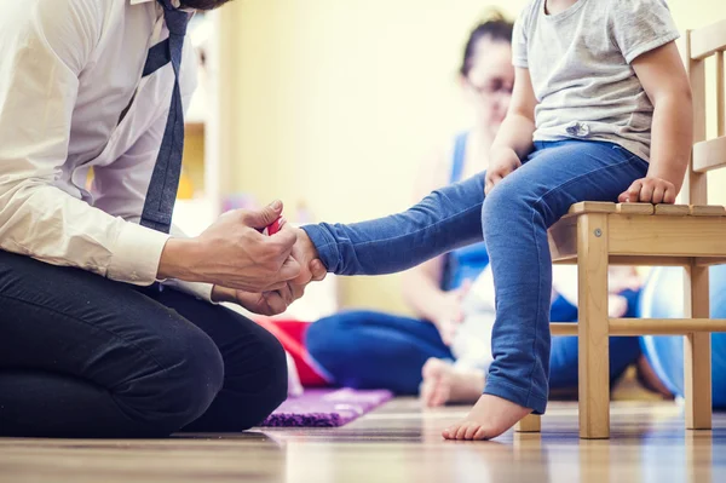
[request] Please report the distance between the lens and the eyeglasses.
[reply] 4.06m
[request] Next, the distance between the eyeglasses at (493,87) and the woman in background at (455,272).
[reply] 0.52m
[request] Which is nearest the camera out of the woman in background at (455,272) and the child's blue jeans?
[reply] the child's blue jeans
